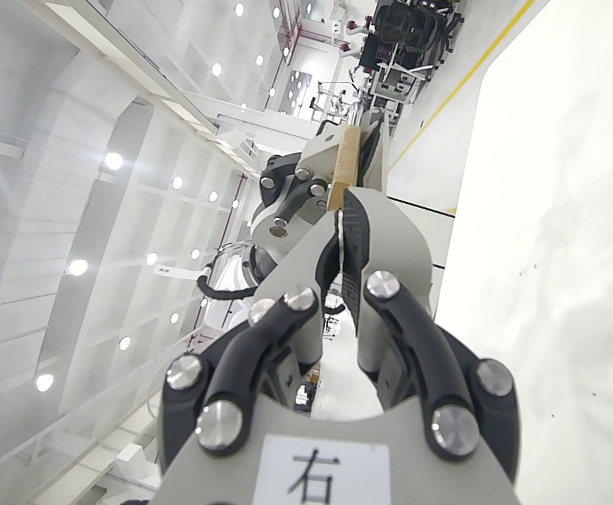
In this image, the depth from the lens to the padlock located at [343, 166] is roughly 0.14 m.
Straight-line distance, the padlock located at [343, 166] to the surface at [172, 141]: 5.25 m.
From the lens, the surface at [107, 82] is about 3.42 m away.
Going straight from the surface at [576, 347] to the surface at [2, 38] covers 4.09 m.
